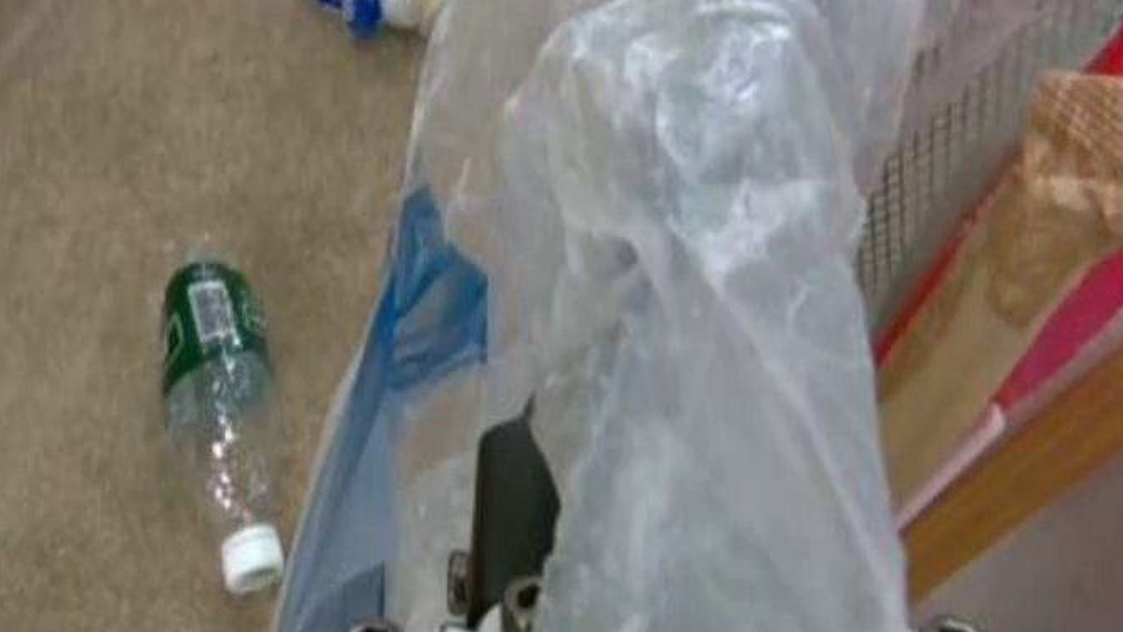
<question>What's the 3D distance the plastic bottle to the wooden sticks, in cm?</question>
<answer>Roughly 39.6 centimetres in a straight line.</answer>
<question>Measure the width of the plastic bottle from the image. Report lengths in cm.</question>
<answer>It measures about 5.5 centimetres.</answer>
